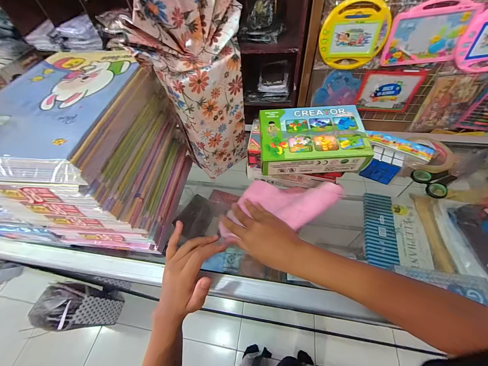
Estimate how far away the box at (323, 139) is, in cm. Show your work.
Endpoints: (260, 146), (369, 140)
True span ~ 16.5 cm
Span in the image = sqrt((369 - 260)**2 + (146 - 140)**2) = 109 px
Focal length ~ 210 px
Distance from the camera = focal length * true span / span in the image = 210 * 16.5 / 109 = 31.8 cm
